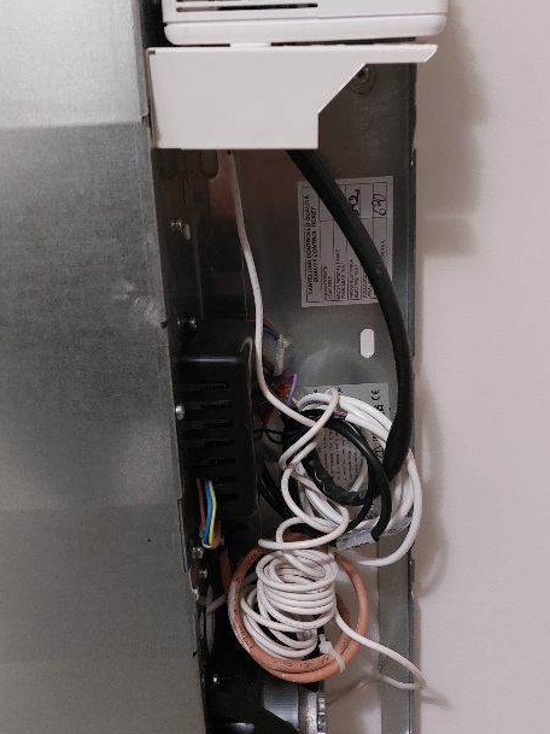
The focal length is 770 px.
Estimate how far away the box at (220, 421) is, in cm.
48.1
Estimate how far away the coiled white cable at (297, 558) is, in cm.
48.4
